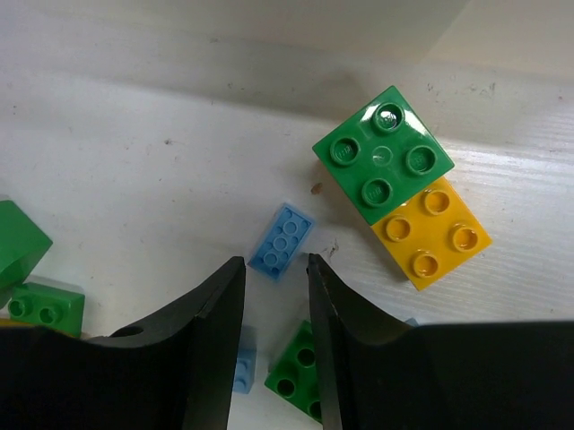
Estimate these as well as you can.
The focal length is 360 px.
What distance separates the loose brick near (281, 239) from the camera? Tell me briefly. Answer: Estimated at 0.152 m.
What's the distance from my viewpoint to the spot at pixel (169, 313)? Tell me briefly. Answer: Roughly 0.087 m from the viewpoint.
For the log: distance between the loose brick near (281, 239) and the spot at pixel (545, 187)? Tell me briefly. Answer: I'd say 0.107 m.
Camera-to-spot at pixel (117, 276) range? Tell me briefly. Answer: 0.168 m or so.
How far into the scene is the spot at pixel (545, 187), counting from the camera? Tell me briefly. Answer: Depth: 0.137 m.
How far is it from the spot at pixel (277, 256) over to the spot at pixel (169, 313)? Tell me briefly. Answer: It's about 0.069 m.
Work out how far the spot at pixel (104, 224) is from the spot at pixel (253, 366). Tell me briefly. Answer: 0.096 m
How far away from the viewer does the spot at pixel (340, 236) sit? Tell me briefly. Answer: 0.150 m or so.
